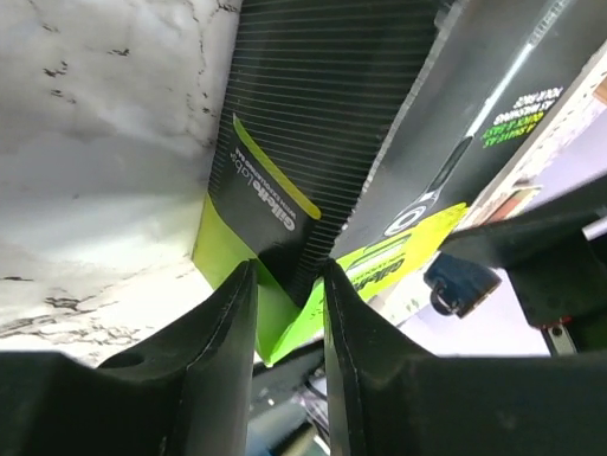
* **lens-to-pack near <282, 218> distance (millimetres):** 127
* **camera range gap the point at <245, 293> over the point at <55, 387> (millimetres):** 79
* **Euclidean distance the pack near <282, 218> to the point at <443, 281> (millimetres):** 419
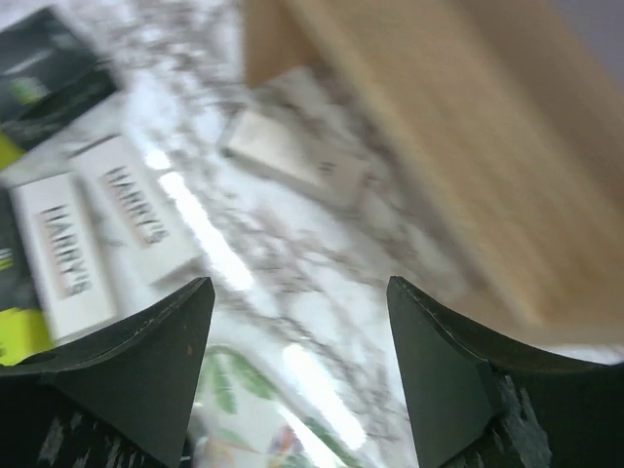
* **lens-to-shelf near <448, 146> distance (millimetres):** 268
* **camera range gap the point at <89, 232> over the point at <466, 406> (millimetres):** 317
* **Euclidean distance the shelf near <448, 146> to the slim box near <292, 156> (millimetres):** 218
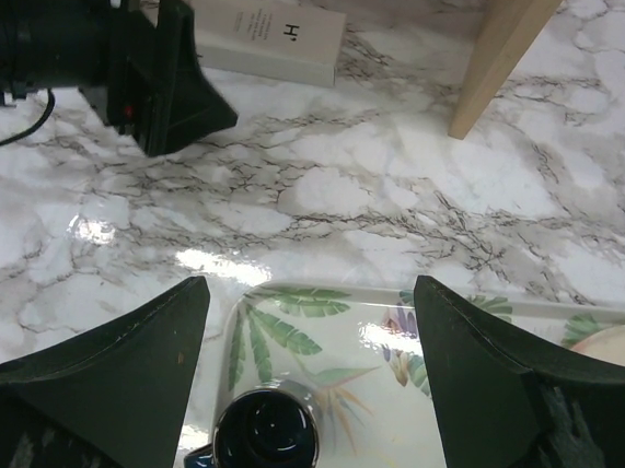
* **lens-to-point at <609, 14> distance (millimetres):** 418
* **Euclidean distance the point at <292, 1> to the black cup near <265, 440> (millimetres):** 395
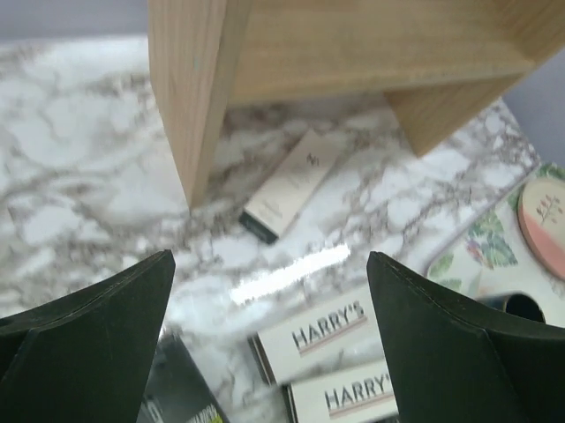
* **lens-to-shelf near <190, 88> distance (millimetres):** 291
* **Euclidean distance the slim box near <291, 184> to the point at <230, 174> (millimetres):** 84
